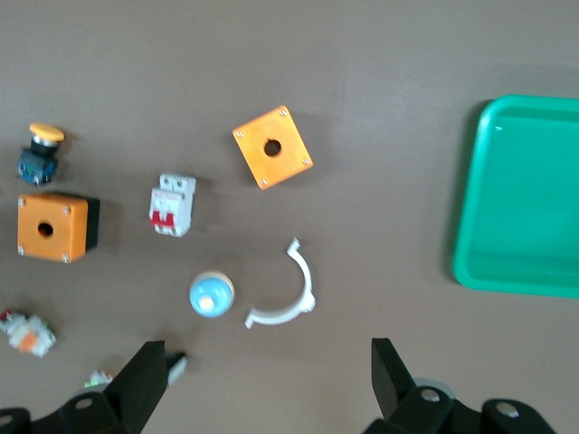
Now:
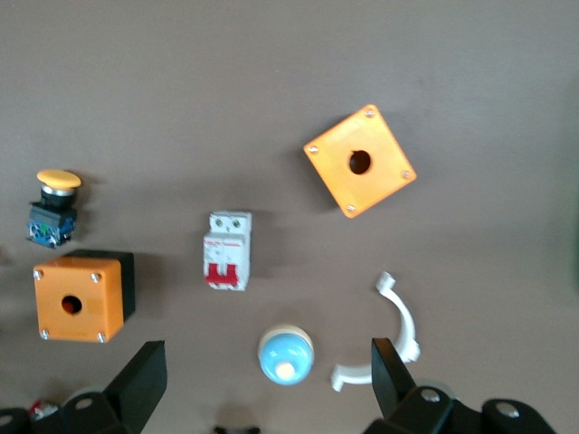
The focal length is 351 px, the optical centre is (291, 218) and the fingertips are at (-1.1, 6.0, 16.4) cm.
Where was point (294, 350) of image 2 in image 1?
[218, 291]
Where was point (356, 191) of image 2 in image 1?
[268, 169]
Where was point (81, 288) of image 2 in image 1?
[54, 218]
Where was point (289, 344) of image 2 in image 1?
[214, 286]
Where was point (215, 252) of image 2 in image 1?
[159, 202]
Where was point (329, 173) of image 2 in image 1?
[249, 153]
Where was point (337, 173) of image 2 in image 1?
[255, 154]
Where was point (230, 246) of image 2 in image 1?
[171, 199]
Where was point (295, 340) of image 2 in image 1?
[219, 283]
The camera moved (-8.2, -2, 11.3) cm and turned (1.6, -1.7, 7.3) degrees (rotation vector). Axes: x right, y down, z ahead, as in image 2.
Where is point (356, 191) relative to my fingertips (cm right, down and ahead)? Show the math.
Same point in image 1: (268, 169)
Lens distortion: small
Without the rotation = (268, 169) rotated by (-1.6, 1.7, -7.3) degrees = (273, 182)
Parallax in x = 273 - 356 = -83 px
Pixels from centre = 273 - 291 = -18 px
Depth = (focal length * move right - pixels from centre * move ahead) / parallax = (351 * (-8.2) - (-18) * 11.3) / (-83) = (-2878.2 - (-203.4)) / (-83) = -2674.8 / (-83) = 32.2 cm
Right of the camera = (x - centre x) * depth / focal length = (356 - 291) * 32.2 / 351 = 6.0 cm
Down from the camera = (y - centre y) * depth / focal length = (191 - 218) * 32.2 / 351 = -2.5 cm
Offset = (right, down, depth) - fingertips = (6.0, -2.5, 32.2) - (-1.1, 6.0, 16.4) = (7.1, -8.5, 15.8) cm
Would closing now pinch that exact spot? no
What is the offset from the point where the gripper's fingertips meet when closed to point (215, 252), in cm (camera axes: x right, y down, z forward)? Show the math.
Same point in image 1: (159, 202)
Lens distortion: small
Without the rotation = (159, 202) rotated by (-1.6, 1.7, -7.3) degrees = (170, 228)
Parallax in x = 170 - 215 = -45 px
Pixels from centre = 170 - 291 = -121 px
Depth = (focal length * move right - pixels from centre * move ahead) / parallax = (351 * (-8.2) - (-121) * 11.3) / (-45) = (-2878.2 - (-1367.3)) / (-45) = -1510.9 / (-45) = 33.6 cm
Right of the camera = (x - centre x) * depth / focal length = (215 - 291) * 33.6 / 351 = -7.3 cm
Down from the camera = (y - centre y) * depth / focal length = (252 - 218) * 33.6 / 351 = 3.3 cm
Offset = (right, down, depth) - fingertips = (-7.3, 3.3, 33.6) - (-1.1, 6.0, 16.4) = (-6.2, -2.7, 17.2) cm
Would closing now pinch that exact spot? no
